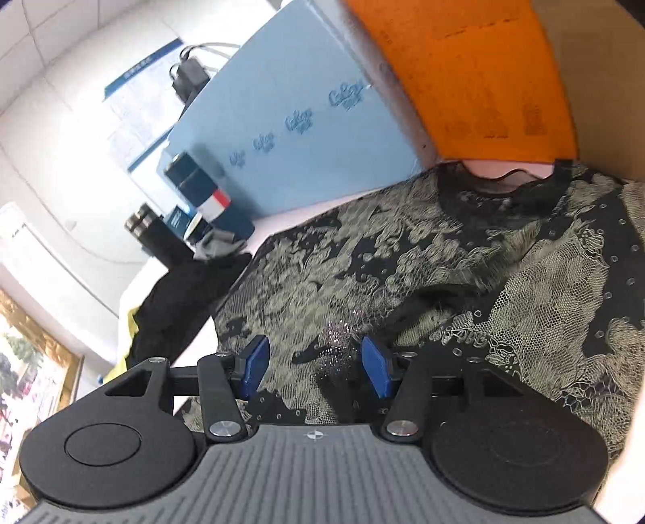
The picture puts the point at (384, 49) at a depth of 0.291 m.
The distance from the camera to the point at (509, 201) is 0.233 m.
The depth of the point at (166, 52) is 2.232 m.
The distance from the camera to the point at (96, 194) is 2.170 m.
In camera coordinates, the point at (168, 228) has a depth of 0.585 m.
The point at (295, 417) appears at a camera distance of 0.230 m.
